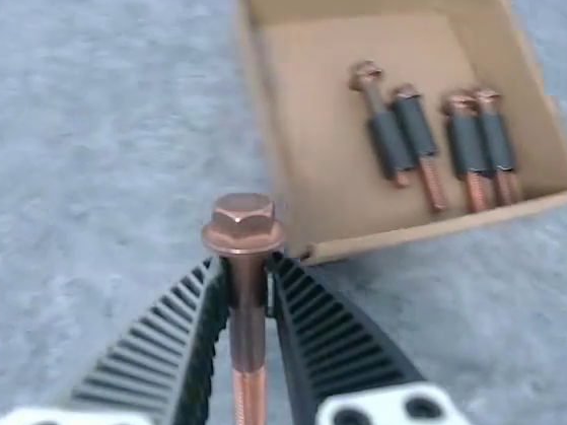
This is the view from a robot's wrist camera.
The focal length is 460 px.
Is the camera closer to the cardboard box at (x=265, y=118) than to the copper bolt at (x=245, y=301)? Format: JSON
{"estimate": false}
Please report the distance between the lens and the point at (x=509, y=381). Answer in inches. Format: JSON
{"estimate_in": 8.6}
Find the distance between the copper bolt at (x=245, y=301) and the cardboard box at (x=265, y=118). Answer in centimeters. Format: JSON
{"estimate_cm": 12.0}
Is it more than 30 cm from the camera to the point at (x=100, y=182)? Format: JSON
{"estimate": false}
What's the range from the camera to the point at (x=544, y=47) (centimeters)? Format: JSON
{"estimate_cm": 28.2}
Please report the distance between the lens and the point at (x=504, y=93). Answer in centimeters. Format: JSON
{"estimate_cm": 25.0}
